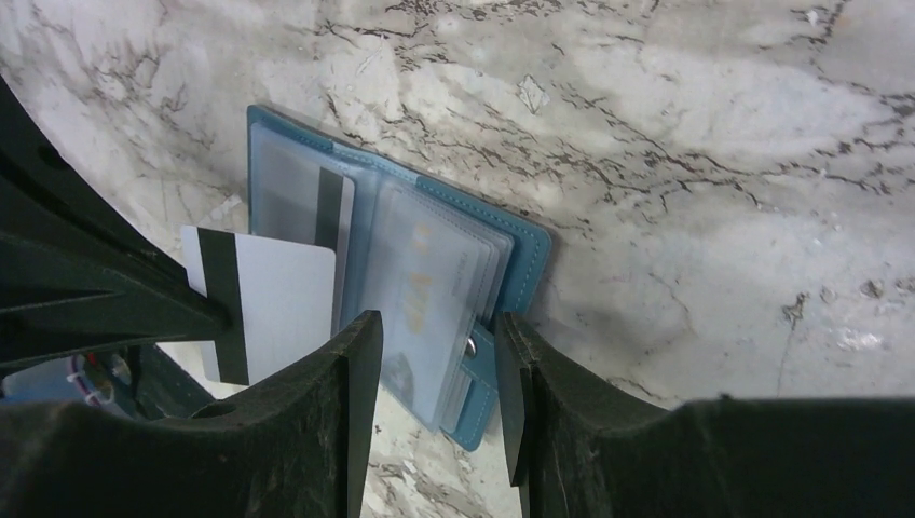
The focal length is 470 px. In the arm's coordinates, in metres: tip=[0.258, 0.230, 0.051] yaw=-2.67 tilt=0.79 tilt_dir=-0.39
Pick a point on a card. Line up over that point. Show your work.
Card: pixel (264, 275)
Where the gripper would land: (474, 297)
Error right in the picture ≈ -0.072 m
Error up in the picture ≈ 0.005 m
Picture right, in the arm's axes = (cos(yaw), sin(yaw)) = (cos(-2.67), sin(-2.67)) = (-0.891, -0.454)
Picture up, in the arm's axes = (-sin(yaw), cos(yaw)) = (0.454, -0.891)
Move = error right * picture right + error up * picture up = -0.072 * (-0.891, -0.454) + 0.005 * (0.454, -0.891) = (0.066, 0.028) m
Target = tip + move = (0.258, 0.230) + (0.066, 0.028) = (0.324, 0.258) m
Length of the move = sqrt(0.066^2 + 0.028^2) = 0.072 m
Lined up to begin with (within 0.02 m)? 0.072 >= 0.02, so no
